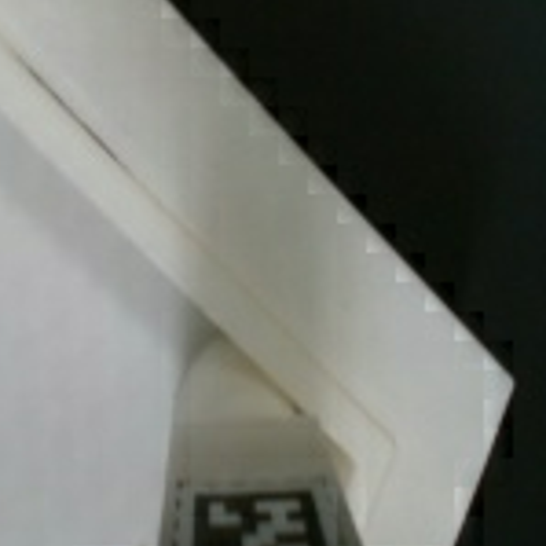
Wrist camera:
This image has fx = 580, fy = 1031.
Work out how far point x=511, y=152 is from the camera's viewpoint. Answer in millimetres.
160
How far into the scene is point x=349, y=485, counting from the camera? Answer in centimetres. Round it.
14
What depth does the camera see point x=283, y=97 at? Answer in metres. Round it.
0.15
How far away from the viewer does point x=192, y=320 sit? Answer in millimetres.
150
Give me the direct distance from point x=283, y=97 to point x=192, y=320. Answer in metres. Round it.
0.04
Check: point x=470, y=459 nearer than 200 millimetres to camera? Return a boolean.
True
